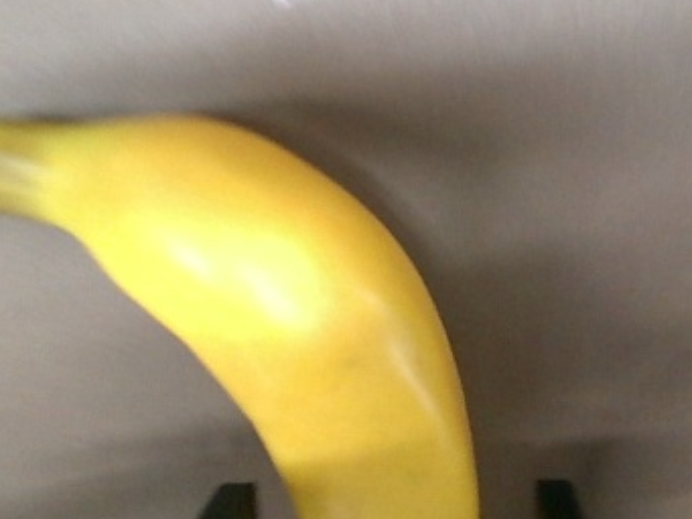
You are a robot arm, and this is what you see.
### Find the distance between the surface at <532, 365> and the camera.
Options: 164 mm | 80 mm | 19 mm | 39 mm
164 mm

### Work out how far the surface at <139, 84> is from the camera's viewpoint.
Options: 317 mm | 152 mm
152 mm

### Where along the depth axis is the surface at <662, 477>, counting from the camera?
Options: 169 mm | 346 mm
169 mm

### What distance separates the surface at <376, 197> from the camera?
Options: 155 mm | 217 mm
155 mm

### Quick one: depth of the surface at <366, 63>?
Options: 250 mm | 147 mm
147 mm

